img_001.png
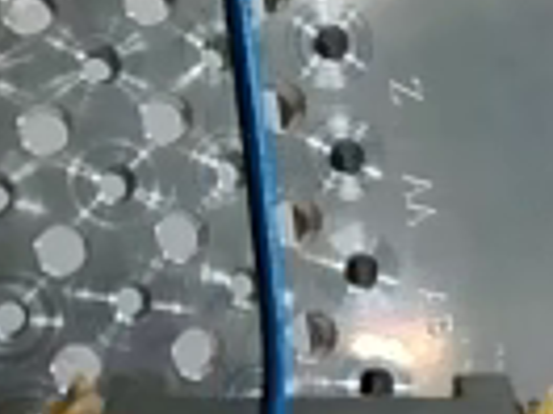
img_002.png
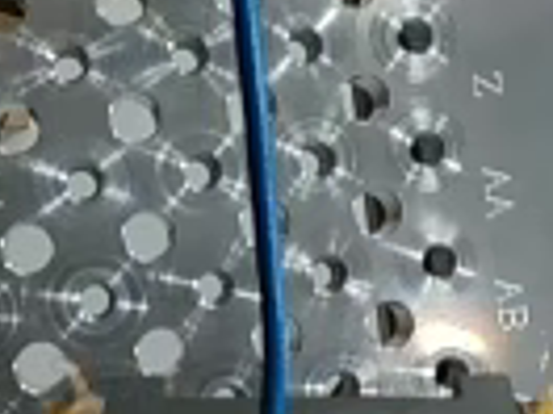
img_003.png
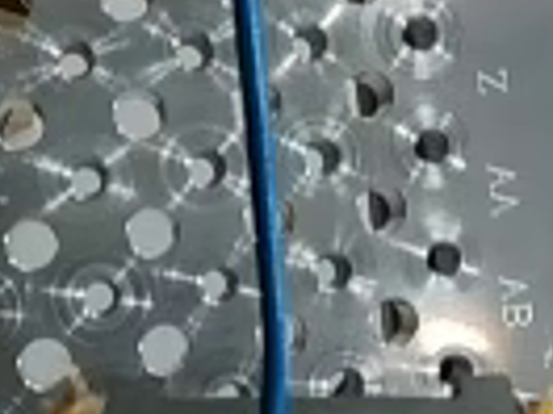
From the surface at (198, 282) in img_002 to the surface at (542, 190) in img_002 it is 2.5 inches.
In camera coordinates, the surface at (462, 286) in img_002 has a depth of 8.8 inches.
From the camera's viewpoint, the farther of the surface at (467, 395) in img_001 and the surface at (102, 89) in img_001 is the surface at (102, 89) in img_001.
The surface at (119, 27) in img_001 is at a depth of 8.4 inches.
